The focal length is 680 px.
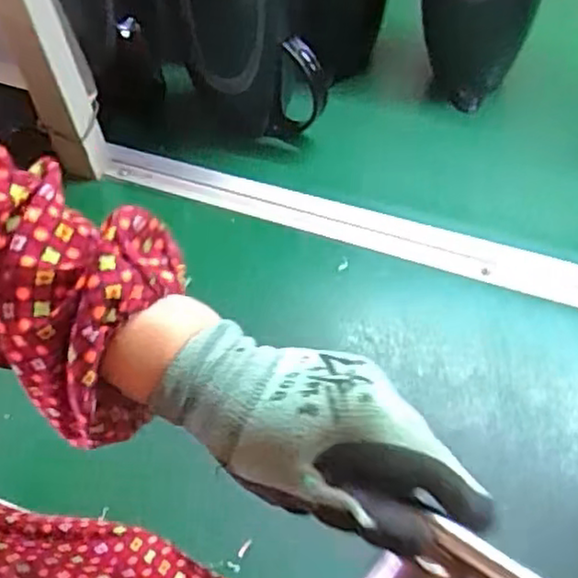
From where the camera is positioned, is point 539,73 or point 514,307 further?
point 539,73

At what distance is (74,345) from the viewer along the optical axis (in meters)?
0.310

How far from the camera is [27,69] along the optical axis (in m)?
0.665

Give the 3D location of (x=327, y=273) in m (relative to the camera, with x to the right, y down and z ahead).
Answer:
(0.036, -0.014, 0.622)

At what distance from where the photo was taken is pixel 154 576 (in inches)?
15.28

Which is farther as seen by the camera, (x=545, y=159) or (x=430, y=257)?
(x=545, y=159)

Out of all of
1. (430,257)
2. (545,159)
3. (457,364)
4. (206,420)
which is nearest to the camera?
(206,420)

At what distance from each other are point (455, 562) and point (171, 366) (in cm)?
15.8

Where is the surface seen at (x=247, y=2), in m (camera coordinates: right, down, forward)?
(-0.036, -0.259, 0.625)

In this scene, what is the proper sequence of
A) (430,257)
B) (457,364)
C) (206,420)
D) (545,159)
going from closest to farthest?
1. (206,420)
2. (457,364)
3. (430,257)
4. (545,159)

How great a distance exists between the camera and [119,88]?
0.763 metres

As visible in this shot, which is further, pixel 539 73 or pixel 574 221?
pixel 539 73

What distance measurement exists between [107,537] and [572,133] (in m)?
0.604

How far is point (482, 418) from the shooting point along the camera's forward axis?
52.4 cm

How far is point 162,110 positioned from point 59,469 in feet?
1.323

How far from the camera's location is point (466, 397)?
537 millimetres

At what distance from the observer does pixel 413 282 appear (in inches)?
24.01

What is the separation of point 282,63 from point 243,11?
66 mm

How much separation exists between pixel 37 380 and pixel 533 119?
1.973 ft

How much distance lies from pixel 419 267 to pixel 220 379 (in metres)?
0.343

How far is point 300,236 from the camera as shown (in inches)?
25.74

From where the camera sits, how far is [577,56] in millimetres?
767

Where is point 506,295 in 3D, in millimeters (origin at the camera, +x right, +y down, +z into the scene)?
(195, 6, 596)
